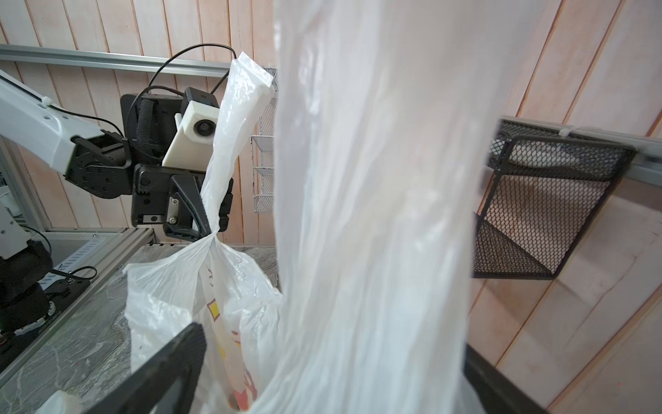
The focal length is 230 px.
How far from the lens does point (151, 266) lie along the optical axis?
0.542ft

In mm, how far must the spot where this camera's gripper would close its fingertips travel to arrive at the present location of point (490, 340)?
412

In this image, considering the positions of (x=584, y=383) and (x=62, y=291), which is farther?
(x=62, y=291)

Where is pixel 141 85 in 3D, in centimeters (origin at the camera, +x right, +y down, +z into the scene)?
(-42.3, -26.6, 55.5)

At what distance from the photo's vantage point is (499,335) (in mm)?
350

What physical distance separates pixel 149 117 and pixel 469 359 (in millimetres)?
361

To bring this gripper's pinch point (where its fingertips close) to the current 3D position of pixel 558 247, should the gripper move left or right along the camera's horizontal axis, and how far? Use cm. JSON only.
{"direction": "right", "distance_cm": 24.9}

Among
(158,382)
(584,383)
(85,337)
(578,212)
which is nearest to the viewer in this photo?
(158,382)

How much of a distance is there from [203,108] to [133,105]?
14.0cm

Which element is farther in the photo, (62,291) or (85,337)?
(62,291)

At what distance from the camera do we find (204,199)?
0.222 metres

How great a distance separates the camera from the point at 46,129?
0.888 feet

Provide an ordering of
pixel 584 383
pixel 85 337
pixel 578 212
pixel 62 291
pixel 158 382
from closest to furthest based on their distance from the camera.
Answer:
pixel 158 382
pixel 578 212
pixel 584 383
pixel 85 337
pixel 62 291

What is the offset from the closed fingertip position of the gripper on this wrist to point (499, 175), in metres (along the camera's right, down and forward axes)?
(0.146, -0.072, 0.091)

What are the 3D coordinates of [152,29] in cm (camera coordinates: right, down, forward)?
(-37.0, -36.5, 51.6)

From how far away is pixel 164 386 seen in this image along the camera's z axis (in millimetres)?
64

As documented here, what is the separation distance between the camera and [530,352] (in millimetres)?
307

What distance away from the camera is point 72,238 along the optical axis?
645 millimetres

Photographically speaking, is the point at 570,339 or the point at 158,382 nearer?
the point at 158,382

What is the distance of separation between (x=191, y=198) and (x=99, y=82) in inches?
22.51

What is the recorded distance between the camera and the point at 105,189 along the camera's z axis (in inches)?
11.74

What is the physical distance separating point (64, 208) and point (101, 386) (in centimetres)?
56.6

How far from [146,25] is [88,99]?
225 millimetres

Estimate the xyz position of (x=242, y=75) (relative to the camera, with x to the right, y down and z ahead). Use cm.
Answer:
(-6.2, -9.8, 18.9)

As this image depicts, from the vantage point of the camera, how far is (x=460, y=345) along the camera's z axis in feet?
0.267

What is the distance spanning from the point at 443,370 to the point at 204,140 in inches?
9.85

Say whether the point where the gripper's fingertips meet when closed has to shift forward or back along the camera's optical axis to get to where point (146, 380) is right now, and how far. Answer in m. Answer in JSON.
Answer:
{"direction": "back", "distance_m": 0.037}
